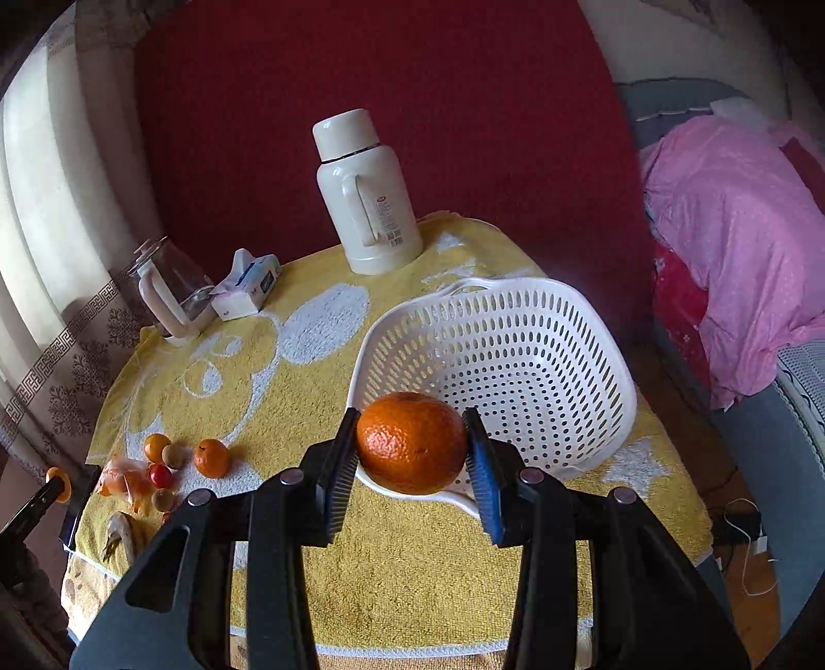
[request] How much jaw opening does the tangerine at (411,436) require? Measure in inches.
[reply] ~1.4 inches.
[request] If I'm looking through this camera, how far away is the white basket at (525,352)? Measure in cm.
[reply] ~25.4 centimeters.
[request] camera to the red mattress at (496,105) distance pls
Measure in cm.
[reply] ~75.3 centimeters.
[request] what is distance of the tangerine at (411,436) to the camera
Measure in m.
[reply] ~0.094 meters.
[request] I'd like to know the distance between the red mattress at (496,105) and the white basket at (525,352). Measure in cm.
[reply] ~89.5 centimeters.
